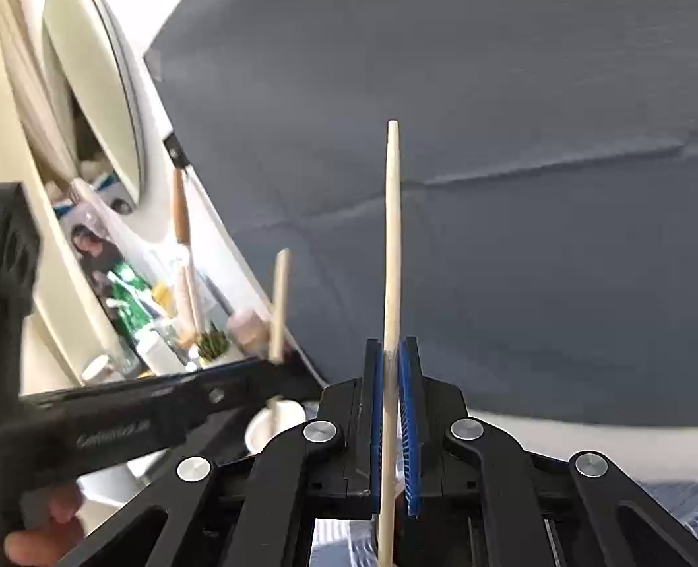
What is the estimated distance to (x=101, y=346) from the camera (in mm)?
1035

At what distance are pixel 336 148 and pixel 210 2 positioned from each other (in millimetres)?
229

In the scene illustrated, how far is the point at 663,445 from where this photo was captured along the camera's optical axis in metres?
0.313

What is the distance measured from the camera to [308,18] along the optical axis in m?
0.296

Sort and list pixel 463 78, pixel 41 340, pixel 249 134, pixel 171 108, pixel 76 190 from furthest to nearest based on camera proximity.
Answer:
pixel 76 190, pixel 41 340, pixel 171 108, pixel 249 134, pixel 463 78

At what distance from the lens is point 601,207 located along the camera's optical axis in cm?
24.3

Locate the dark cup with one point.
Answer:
(443, 558)

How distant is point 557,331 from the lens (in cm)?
33.6

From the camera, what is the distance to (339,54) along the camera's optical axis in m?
0.301

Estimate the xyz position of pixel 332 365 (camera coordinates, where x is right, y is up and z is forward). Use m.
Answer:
(-0.027, -0.134, 0.657)

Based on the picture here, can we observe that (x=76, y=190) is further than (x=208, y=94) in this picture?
Yes

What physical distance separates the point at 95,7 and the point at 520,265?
74.3cm

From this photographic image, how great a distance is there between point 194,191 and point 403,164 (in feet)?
1.351

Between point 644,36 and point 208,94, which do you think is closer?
point 644,36

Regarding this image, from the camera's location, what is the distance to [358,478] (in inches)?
2.82

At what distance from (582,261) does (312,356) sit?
49.5cm

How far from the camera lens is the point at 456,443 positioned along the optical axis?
0.075 metres

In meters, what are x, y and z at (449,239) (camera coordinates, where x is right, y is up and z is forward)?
(0.088, 0.038, 0.350)
